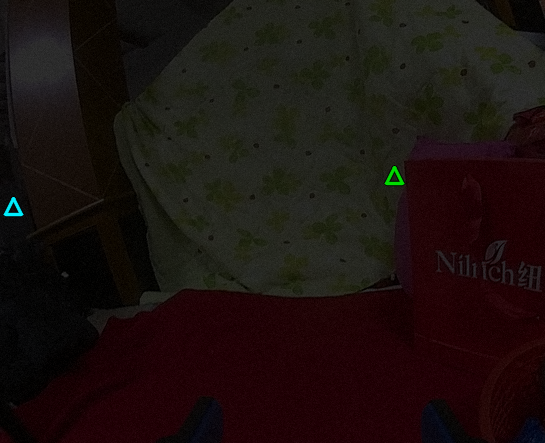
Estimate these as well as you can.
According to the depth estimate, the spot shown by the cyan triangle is 354 centimetres from the camera.
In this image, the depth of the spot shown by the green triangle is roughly 97 centimetres.
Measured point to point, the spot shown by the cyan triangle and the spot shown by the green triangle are 427 centimetres apart.
